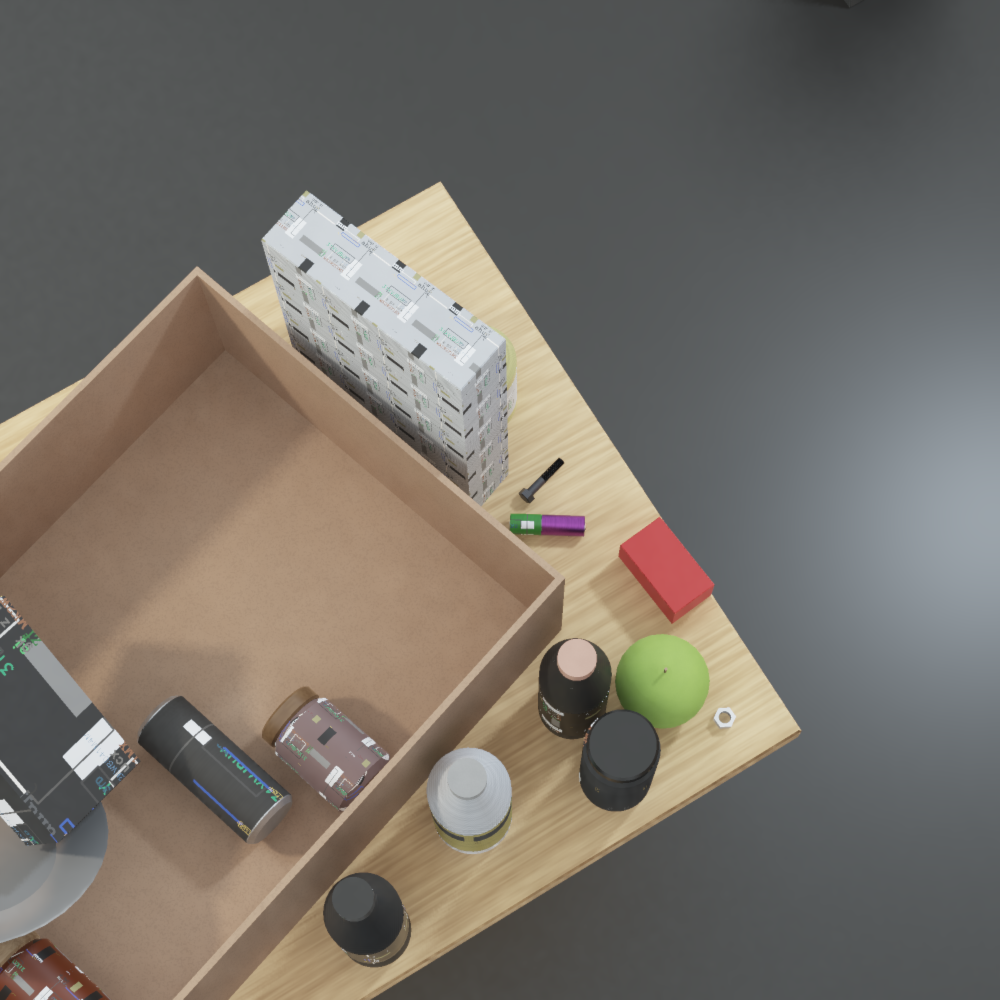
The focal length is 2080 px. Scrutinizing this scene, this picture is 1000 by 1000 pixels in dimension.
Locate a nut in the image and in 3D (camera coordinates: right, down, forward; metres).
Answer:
[721,724], at (0.186, 0.189, 1.747)

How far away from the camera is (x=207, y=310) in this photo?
1.766 m

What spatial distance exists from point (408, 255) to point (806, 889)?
1.013 meters

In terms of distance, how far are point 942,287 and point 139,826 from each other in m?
1.425

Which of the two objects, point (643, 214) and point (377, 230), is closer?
point (377, 230)

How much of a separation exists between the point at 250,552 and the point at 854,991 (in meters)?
1.048

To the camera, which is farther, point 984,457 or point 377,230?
point 984,457

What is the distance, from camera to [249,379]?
1.850 m

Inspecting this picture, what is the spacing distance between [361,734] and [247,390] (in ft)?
1.119

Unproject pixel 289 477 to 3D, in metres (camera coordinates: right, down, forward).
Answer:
(-0.185, -0.020, 1.822)

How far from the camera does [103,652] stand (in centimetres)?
177.7

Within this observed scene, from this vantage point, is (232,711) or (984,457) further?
(984,457)

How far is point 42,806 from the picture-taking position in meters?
1.610

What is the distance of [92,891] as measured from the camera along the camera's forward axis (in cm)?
171.7

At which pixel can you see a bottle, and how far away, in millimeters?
[367,919], 1512 millimeters

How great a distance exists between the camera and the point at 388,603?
1.787 meters

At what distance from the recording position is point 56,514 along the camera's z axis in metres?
1.803

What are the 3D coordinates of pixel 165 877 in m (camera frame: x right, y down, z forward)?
(-0.277, 0.313, 1.719)

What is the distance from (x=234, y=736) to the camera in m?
1.754
